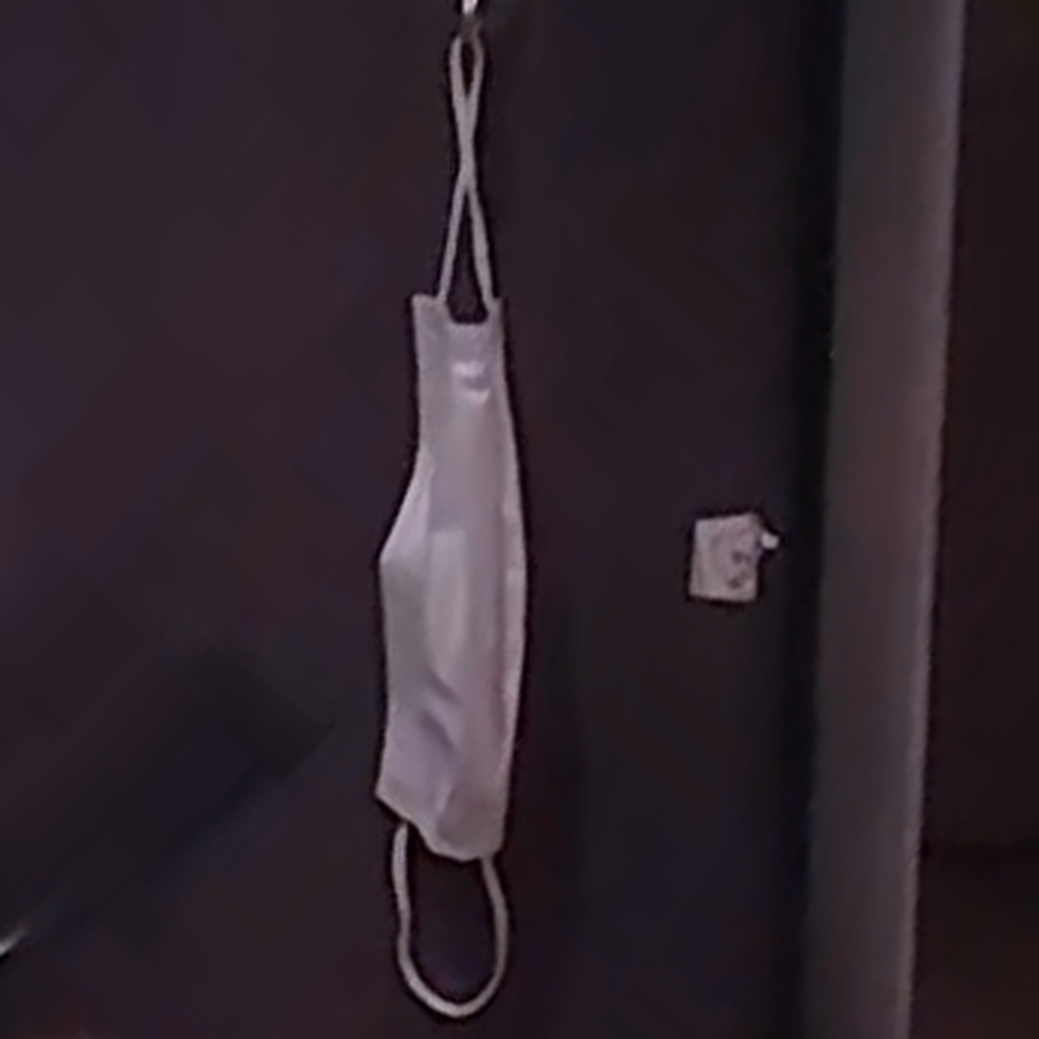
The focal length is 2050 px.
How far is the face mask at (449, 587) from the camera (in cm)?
63.6
